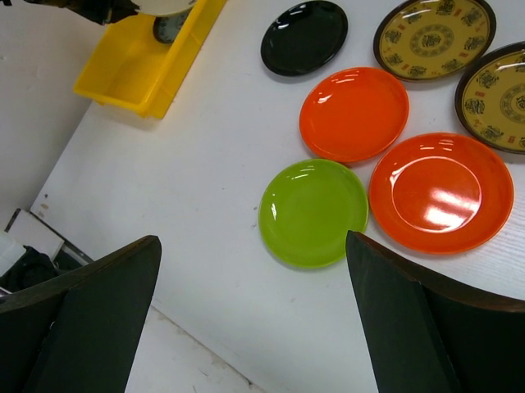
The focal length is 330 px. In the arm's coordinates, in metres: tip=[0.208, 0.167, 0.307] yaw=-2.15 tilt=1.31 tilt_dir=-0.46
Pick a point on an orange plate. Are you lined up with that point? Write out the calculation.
Orange plate: pixel (441, 190)
Where the gripper would land if lowered vertically: (355, 300)
Error right in the picture ≈ 0.116 m
Error up in the picture ≈ 0.118 m
Picture right, in the arm's axes = (cos(yaw), sin(yaw)) = (cos(-2.15), sin(-2.15)) = (-0.547, -0.837)
Picture up, in the arm's axes = (-sin(yaw), cos(yaw)) = (0.837, -0.547)
Move = error right × picture right + error up × picture up = 0.116 × (-0.547, -0.837) + 0.118 × (0.837, -0.547) = (0.035, -0.162) m
New position = tip + move = (0.208, 0.167) + (0.035, -0.162) = (0.243, 0.005) m
Distance to move = √(0.035² + (-0.162)²) = 0.166 m
Lined up (within 0.02 m)? 0.166 ≥ 0.02, so no
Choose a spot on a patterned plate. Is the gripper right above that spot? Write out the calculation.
Patterned plate: pixel (490, 90)
Where the gripper would land if lowered vertically: (355, 300)
Error right in the picture ≈ 0.195 m
Error up in the picture ≈ 0.235 m
Picture right, in the arm's axes = (cos(yaw), sin(yaw)) = (cos(-2.15), sin(-2.15)) = (-0.547, -0.837)
Picture up, in the arm's axes = (-sin(yaw), cos(yaw)) = (0.837, -0.547)
Move = error right × picture right + error up × picture up = 0.195 × (-0.547, -0.837) + 0.235 × (0.837, -0.547) = (0.090, -0.292) m
New position = tip + move = (0.208, 0.167) + (0.090, -0.292) = (0.298, -0.125) m
Distance to move = √(0.090² + (-0.292)²) = 0.306 m
Lined up (within 0.02 m)? 0.306 ≥ 0.02, so no
